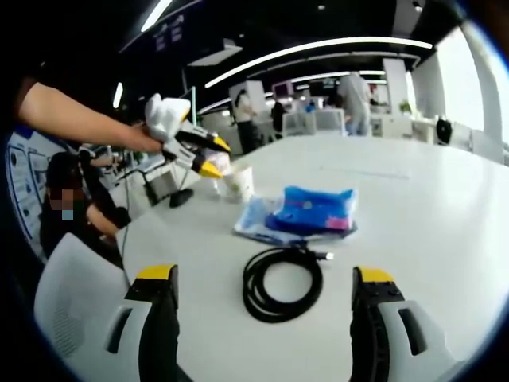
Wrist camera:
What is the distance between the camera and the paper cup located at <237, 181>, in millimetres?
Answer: 388
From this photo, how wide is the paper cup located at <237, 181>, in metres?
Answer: 0.069
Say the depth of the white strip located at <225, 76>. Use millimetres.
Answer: 4066
